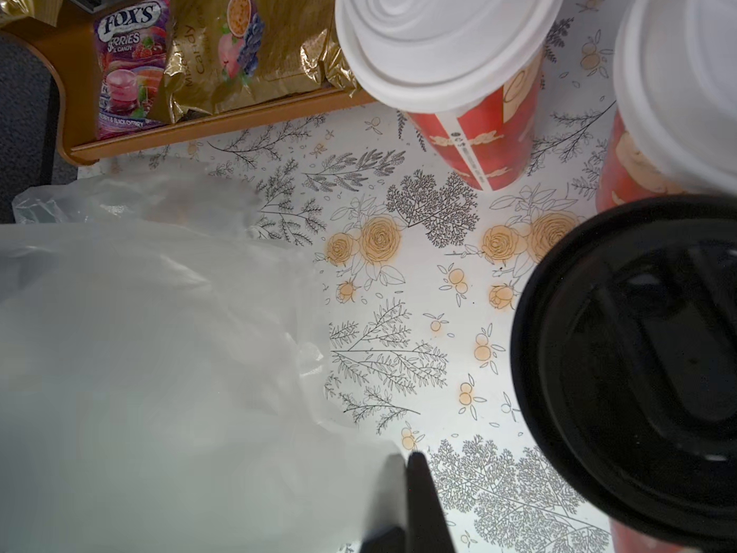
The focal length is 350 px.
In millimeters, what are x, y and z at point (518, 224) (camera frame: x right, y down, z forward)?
(119, -38, 269)

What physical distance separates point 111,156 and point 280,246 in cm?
28.1

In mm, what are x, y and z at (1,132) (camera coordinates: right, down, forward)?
(-478, -177, 511)

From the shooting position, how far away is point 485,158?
0.198 meters

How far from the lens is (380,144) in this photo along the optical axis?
327 mm

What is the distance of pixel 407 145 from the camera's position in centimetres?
31.6

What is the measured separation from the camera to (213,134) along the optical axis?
39.8 cm

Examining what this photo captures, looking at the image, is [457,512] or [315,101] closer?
[457,512]

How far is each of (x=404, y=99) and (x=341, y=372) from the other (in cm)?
24.4

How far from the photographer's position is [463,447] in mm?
276

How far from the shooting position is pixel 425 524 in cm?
6.9

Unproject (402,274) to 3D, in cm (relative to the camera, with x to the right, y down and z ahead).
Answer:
(3.1, -0.2, 30.9)

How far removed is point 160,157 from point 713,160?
517 millimetres

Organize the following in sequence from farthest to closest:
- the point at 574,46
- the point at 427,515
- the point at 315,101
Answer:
the point at 315,101, the point at 574,46, the point at 427,515

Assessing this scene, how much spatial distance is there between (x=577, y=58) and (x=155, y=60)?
0.433 meters

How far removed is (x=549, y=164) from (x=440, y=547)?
0.879 ft

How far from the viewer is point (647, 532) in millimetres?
87

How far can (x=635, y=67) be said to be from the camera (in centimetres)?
9.9

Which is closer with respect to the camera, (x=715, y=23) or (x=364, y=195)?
(x=715, y=23)

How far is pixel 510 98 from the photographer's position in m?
0.145

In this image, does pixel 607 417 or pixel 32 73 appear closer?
pixel 607 417

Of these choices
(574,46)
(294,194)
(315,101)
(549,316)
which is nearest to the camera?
(549,316)

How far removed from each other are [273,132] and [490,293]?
27.4 centimetres
